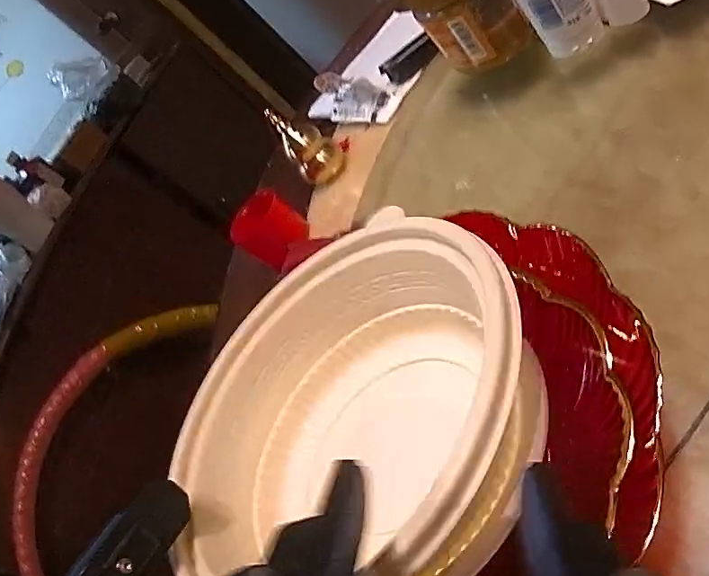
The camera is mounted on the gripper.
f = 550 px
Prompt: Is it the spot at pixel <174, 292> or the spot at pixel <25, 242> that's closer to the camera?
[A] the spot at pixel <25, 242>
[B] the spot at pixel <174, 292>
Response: A

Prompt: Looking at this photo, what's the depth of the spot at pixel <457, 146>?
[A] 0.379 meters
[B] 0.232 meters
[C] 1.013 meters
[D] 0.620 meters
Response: A

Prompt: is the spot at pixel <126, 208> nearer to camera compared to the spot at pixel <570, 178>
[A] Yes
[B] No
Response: B

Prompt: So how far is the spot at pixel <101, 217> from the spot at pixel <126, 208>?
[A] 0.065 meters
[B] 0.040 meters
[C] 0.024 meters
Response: A

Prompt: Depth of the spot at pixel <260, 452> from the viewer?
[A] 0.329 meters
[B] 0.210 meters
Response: B

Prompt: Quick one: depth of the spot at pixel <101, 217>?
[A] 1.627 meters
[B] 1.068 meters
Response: B

